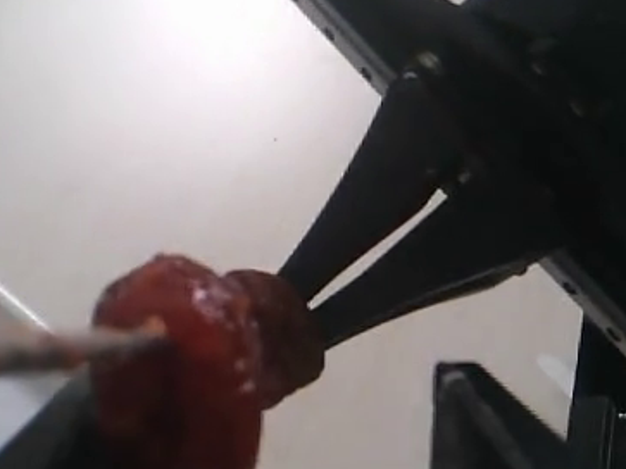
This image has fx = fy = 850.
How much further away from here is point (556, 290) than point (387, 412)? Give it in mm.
173 millimeters
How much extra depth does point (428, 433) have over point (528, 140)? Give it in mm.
276 millimeters
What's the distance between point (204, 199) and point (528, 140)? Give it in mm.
235 millimeters
